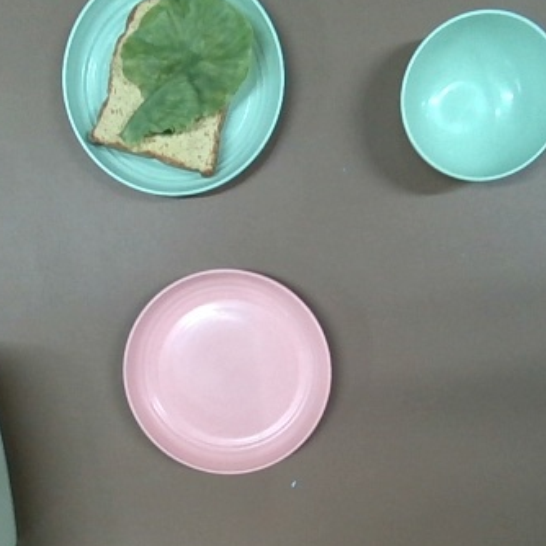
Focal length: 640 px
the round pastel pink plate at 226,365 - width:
20.0cm
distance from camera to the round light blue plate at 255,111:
57.3cm
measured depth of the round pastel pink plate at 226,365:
62.3cm
